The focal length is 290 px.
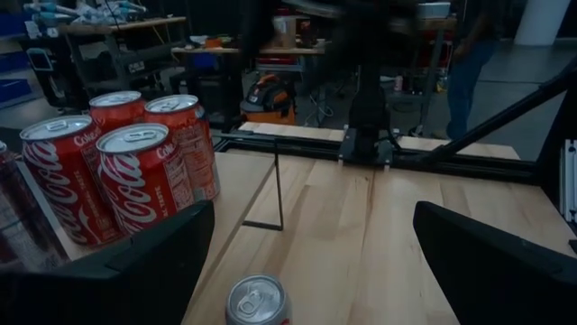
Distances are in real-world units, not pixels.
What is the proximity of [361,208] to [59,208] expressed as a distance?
0.466m

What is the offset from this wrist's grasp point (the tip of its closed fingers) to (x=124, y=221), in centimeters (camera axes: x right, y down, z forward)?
(-14.9, 2.8, 13.4)

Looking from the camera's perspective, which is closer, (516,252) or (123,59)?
(516,252)

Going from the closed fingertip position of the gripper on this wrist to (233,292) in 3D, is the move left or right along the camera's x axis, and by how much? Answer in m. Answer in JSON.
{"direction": "left", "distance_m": 0.065}

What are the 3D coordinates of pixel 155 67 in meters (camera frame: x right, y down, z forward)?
(-1.786, -1.290, 3.837)

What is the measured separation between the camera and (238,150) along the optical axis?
802 millimetres

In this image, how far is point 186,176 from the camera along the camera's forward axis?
0.867 feet

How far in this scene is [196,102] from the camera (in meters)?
0.311

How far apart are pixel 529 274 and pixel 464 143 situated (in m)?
0.636

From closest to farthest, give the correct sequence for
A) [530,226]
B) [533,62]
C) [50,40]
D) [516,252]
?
[516,252]
[530,226]
[50,40]
[533,62]

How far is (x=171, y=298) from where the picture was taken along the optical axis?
0.076 metres

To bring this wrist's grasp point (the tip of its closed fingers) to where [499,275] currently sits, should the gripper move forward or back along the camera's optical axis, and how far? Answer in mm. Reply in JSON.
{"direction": "back", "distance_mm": 40}

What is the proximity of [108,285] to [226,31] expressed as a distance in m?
4.143

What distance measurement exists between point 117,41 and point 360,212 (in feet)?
13.340

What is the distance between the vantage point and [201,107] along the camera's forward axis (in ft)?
1.045

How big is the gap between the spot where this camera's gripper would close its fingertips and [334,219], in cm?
44.6

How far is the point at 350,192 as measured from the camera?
0.614 metres

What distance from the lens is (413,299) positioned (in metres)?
0.395

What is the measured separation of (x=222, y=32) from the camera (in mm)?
3755

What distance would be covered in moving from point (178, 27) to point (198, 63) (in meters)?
1.040

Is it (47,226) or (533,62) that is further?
(533,62)

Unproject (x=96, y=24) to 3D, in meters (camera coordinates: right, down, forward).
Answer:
(-2.219, -1.596, 3.292)

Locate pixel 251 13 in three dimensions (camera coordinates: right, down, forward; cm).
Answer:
(-3.5, -13.4, 25.8)

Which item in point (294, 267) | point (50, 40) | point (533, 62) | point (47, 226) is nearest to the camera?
point (47, 226)

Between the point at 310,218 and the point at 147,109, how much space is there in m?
0.350

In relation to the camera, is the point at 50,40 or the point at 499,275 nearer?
the point at 499,275

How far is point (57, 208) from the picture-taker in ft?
0.876
